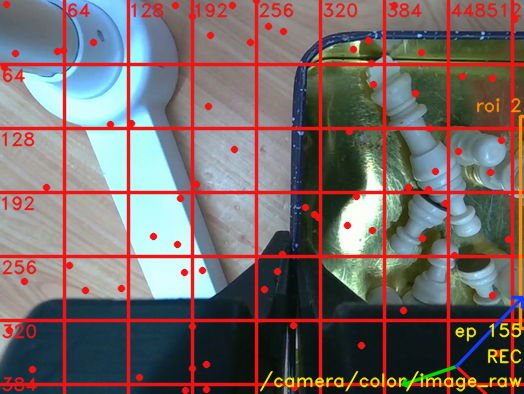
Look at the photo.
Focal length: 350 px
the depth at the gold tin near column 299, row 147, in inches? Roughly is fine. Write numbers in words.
five inches
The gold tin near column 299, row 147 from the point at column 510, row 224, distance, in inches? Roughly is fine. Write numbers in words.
four inches
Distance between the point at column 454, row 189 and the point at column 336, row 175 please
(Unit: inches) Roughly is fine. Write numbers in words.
two inches
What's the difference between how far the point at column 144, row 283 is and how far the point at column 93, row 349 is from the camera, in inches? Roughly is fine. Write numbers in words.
six inches
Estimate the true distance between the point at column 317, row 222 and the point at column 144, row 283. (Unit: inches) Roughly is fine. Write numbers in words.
four inches
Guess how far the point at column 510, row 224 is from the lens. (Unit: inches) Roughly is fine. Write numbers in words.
six inches
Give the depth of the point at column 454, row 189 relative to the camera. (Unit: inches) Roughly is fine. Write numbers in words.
six inches
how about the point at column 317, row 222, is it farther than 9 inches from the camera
no
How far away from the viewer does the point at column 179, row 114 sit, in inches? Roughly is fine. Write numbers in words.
seven inches
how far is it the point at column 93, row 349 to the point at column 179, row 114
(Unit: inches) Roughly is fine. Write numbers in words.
six inches
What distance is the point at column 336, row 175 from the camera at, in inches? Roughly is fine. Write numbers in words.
six inches
